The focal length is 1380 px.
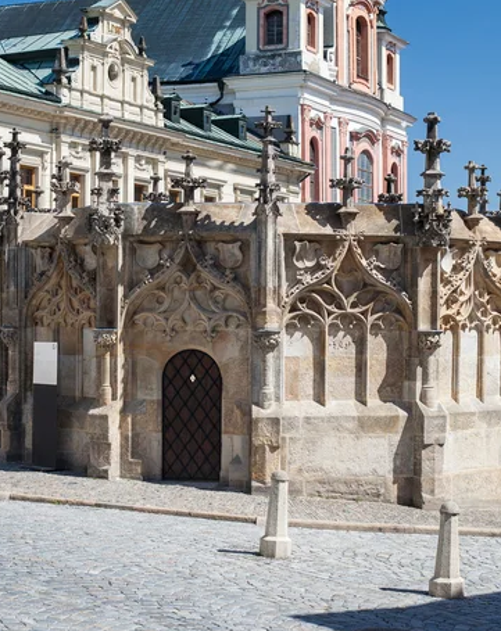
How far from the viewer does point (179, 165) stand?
5611cm

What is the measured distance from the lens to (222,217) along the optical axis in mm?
21690

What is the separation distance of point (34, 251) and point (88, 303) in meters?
1.76

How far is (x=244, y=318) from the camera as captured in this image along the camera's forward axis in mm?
21386

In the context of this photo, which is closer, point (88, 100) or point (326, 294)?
point (326, 294)

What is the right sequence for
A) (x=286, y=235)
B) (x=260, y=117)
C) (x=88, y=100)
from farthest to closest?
(x=260, y=117) → (x=88, y=100) → (x=286, y=235)

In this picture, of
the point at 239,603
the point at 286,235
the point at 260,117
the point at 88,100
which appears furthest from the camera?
the point at 260,117

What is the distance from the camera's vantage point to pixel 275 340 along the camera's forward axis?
2100cm

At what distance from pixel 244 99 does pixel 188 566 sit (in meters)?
53.4

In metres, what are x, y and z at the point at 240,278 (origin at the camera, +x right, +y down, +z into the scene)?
(-0.15, -0.58, 21.46)

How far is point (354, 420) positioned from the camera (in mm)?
21397

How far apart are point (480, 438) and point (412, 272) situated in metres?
3.12

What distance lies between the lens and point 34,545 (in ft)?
52.4

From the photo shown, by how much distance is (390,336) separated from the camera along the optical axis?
855 inches

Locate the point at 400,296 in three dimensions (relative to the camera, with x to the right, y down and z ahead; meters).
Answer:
(2.34, -0.30, 21.55)

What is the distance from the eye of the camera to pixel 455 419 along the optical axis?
2208 centimetres

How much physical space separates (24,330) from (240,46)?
47128 millimetres

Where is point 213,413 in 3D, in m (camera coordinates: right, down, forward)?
(-0.59, 1.56, 21.95)

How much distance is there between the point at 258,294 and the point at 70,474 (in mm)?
4554

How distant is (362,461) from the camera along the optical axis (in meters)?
21.4

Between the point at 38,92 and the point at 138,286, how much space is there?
27.8 m

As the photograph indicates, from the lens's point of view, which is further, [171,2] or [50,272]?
[171,2]

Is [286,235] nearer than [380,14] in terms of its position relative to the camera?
Yes
